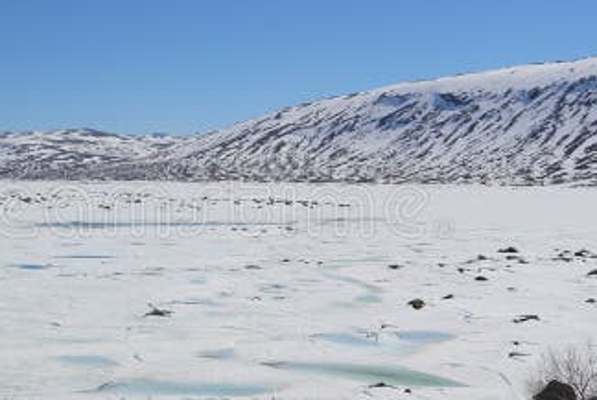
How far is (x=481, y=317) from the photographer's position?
2764 cm

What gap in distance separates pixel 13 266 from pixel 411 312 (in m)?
18.5

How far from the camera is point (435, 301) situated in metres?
30.1

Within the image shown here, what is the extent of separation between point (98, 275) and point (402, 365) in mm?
16258

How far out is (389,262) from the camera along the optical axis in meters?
40.0

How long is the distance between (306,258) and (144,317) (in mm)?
15865

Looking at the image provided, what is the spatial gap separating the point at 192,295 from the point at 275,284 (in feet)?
14.5

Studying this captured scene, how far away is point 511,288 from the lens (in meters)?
32.8

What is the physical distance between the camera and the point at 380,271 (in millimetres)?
37141

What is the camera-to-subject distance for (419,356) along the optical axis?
76.2 feet

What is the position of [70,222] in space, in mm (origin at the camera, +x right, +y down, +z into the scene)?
(-18020, 1829, 60068)

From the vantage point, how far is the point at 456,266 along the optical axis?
38.7 m

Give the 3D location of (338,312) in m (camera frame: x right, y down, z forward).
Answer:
(1.26, 3.96, 28.17)

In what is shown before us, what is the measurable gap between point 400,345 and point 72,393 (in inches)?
409

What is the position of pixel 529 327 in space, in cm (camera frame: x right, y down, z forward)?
(707, 400, 2621)

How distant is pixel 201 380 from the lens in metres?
20.2

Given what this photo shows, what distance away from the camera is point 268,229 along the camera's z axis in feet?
186
